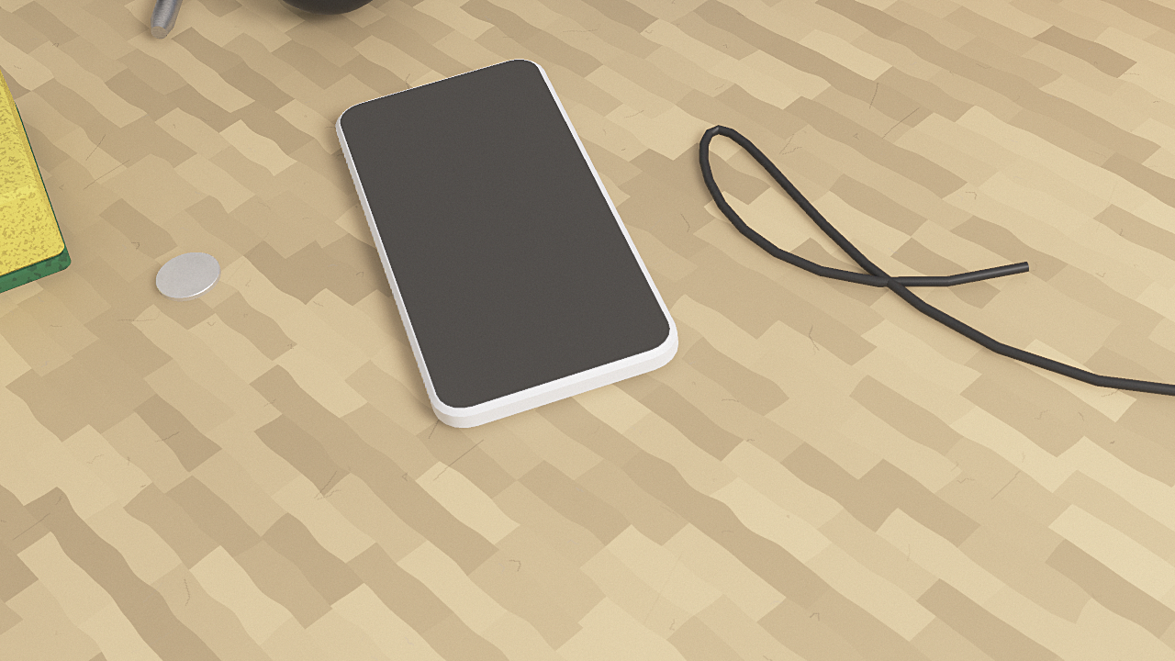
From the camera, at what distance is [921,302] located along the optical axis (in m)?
0.520

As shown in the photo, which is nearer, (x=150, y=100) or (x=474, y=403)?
(x=474, y=403)

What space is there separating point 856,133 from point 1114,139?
0.084m

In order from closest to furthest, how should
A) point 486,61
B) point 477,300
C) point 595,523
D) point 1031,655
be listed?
point 1031,655 < point 595,523 < point 477,300 < point 486,61

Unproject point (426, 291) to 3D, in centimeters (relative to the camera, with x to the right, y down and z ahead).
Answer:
(-5.0, -1.2, 54.0)

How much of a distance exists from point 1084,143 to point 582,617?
0.785 ft

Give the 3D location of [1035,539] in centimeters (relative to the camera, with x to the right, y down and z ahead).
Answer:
(11.9, 5.6, 45.9)

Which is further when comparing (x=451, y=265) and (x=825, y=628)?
(x=451, y=265)

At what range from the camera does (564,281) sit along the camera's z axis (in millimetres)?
536

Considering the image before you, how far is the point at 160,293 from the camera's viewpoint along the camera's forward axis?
56.5 cm

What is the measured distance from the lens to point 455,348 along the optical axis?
0.521 m

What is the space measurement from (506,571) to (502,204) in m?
0.142

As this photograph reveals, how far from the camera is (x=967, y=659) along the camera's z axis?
0.436 metres

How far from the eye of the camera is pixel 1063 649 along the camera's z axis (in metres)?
0.435

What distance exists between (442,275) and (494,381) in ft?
0.165

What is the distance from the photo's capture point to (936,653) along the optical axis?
1.438 feet

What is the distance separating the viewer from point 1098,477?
47.1cm

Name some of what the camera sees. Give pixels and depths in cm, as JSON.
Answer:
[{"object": "coin", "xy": [188, 276], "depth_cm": 56.7}]
